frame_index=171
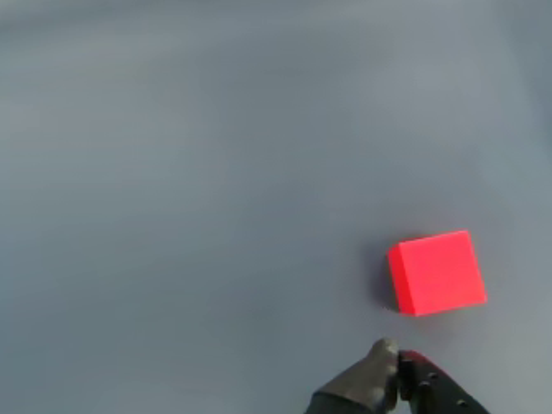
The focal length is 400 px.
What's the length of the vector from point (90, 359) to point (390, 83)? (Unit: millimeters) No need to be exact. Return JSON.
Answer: {"estimate_mm": 184}
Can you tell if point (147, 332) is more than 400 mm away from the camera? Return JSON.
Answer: {"estimate": false}
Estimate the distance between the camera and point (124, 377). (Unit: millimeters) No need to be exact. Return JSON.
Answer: {"estimate_mm": 182}
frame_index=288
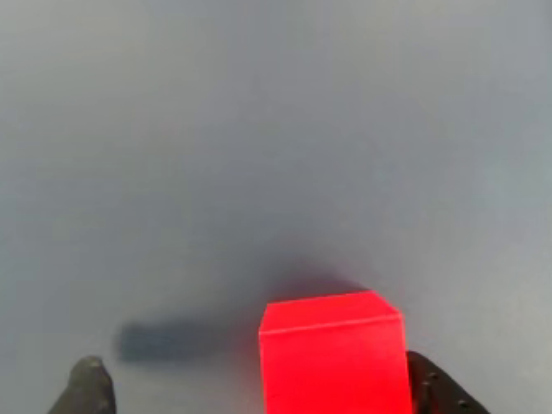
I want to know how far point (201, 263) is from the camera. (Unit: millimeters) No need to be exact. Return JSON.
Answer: {"estimate_mm": 141}
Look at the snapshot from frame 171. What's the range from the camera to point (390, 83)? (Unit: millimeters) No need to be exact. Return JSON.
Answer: {"estimate_mm": 194}
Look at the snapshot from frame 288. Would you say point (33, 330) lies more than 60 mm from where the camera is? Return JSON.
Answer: {"estimate": true}
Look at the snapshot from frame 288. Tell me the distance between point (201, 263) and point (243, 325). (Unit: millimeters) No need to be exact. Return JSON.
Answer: {"estimate_mm": 25}
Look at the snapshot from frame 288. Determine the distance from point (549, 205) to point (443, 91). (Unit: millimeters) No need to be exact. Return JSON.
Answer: {"estimate_mm": 54}
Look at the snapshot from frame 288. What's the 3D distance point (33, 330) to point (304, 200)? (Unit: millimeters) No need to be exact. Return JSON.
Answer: {"estimate_mm": 100}
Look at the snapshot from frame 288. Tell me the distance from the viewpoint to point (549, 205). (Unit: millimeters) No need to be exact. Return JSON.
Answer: {"estimate_mm": 131}
